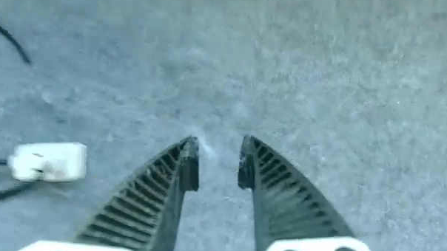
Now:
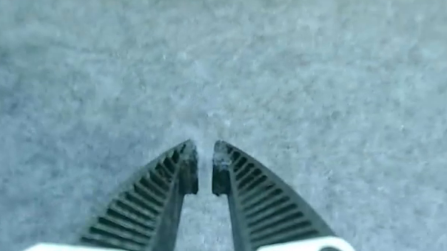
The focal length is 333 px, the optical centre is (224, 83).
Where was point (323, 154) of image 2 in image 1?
[390, 197]
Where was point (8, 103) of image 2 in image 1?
[174, 108]
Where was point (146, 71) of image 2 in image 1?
[269, 101]
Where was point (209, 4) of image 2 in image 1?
[329, 48]
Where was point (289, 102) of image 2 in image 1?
[375, 151]
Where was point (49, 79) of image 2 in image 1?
[202, 95]
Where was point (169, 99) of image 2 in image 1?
[284, 128]
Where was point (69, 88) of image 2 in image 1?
[214, 105]
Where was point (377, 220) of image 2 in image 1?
out of view
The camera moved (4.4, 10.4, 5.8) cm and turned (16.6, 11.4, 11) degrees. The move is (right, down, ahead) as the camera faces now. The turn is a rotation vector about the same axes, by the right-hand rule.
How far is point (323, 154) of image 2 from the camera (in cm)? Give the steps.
In image 1: (390, 197)
Lens distortion: small
Without the rotation = (390, 197) rotated by (-16.6, -11.4, -11) degrees = (358, 272)
Shift in y = 272 - 154 = 118 px
Pixels from centre = 272 - 83 = 189 px
Depth = (focal length * move down - pixels from centre * move ahead) / shift = (333 * 10.4 - 189 * 5.8) / 118 = (3463.2 - 1096.2) / 118 = 2367 / 118 = 20.1 cm
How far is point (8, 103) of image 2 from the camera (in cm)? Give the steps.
In image 1: (174, 108)
Lens distortion: small
Without the rotation = (174, 108) rotated by (-16.6, -11.4, -11) degrees = (113, 232)
Shift in y = 232 - 103 = 129 px
Pixels from centre = 232 - 83 = 149 px
Depth = (focal length * move down - pixels from centre * move ahead) / shift = (333 * 10.4 - 149 * 5.8) / 129 = (3463.2 - 864.2) / 129 = 2599 / 129 = 20.1 cm
